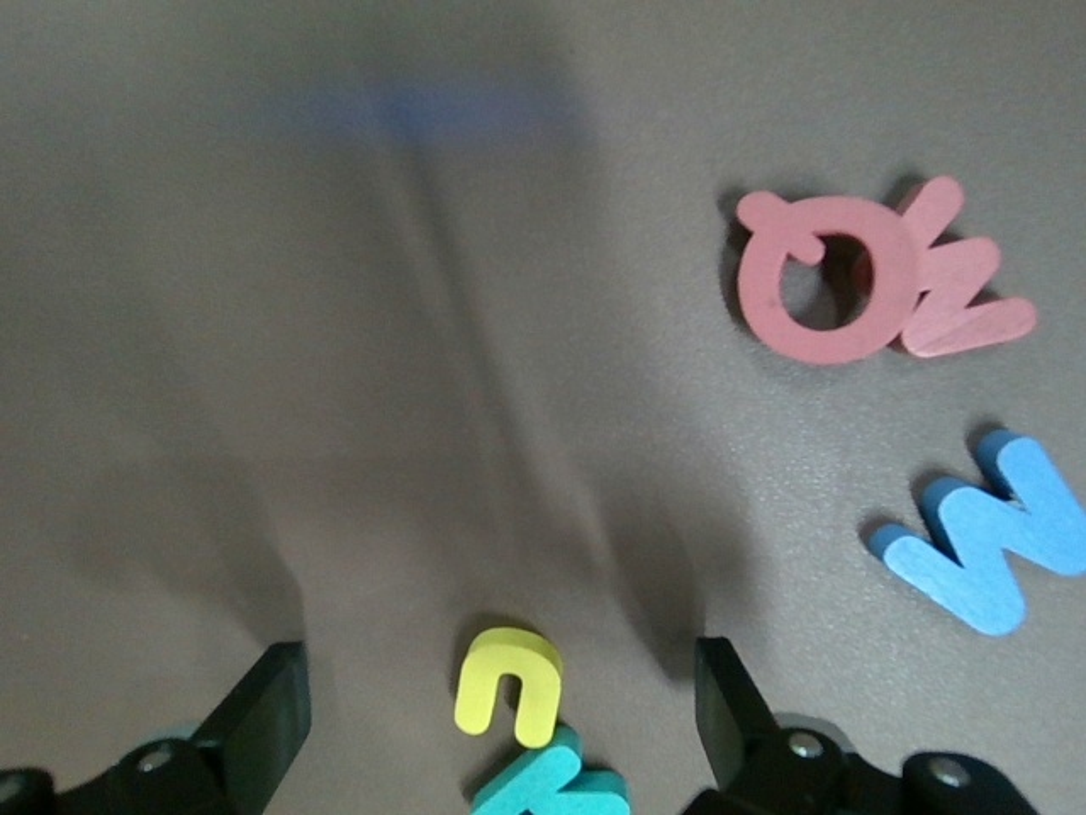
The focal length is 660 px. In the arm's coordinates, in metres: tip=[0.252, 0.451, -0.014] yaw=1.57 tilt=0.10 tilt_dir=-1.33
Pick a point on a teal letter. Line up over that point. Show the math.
Teal letter: pixel (554, 781)
Spot straight below the gripper: (503, 649)
Gap right in the image ~ 0.013 m
Gap up in the image ~ -0.024 m
Image right, in the arm's axes = (cos(yaw), sin(yaw)) = (cos(1.57), sin(1.57)) = (0.001, 1.000)
Image up, in the arm's axes = (-sin(yaw), cos(yaw)) = (-1.000, 0.001)
Move = gap right * image right + gap up * image up = 0.013 * (0.001, 1.000) + (-0.024) * (-1.000, 0.001) = (0.024, 0.013) m
New position = tip + move = (0.252, 0.451) + (0.024, 0.013) = (0.276, 0.464) m
Distance to move = sqrt(0.024**2 + 0.013**2) = 0.027 m
Lined up before the move (within 0.02 m)? 0.027 >= 0.02, so no
